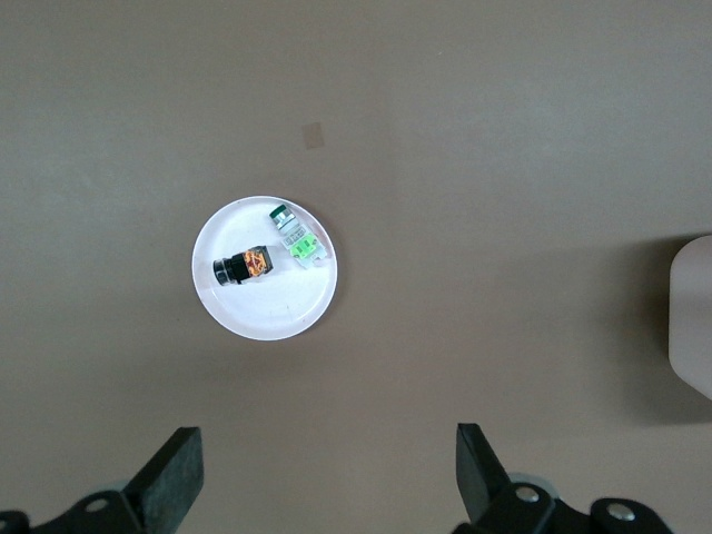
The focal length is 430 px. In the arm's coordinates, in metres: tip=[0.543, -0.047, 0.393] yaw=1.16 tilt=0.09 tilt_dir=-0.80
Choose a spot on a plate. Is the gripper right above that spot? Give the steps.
Plate: at (273, 306)
Where the gripper would land: (361, 268)
Error right in the picture ≈ -0.118 m
Error up in the picture ≈ -0.050 m
Picture right, in the arm's axes = (cos(yaw), sin(yaw)) = (cos(1.16), sin(1.16)) = (0.399, 0.917)
Picture up, in the arm's axes = (-sin(yaw), cos(yaw)) = (-0.917, 0.399)
Move = error right × picture right + error up × picture up = -0.118 × (0.399, 0.917) + (-0.050) × (-0.917, 0.399) = (-0.001, -0.128) m
Target = tip + move = (0.543, -0.047) + (-0.001, -0.128) = (0.542, -0.175) m
Length of the move = √((-0.001)² + (-0.128)²) = 0.128 m
Lined up (within 0.02 m)? 0.128 ≥ 0.02, so no
